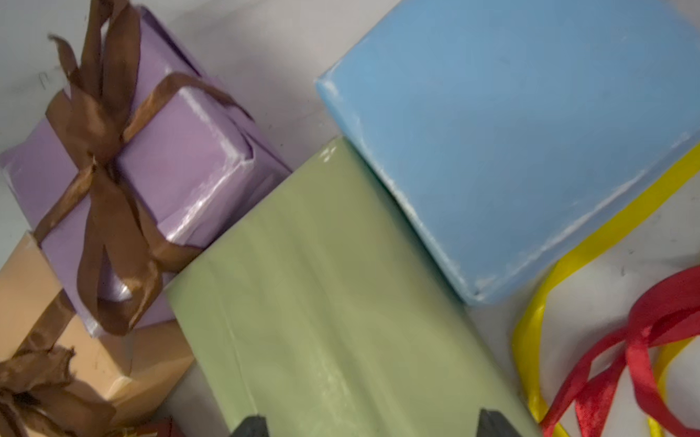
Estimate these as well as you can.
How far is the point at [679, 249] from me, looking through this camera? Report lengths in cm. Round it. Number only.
18
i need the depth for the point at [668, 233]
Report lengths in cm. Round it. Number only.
19
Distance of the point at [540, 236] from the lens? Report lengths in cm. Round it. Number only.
14
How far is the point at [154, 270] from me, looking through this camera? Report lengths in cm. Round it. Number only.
19
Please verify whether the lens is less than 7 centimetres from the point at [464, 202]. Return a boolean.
False
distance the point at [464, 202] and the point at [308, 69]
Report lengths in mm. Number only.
178
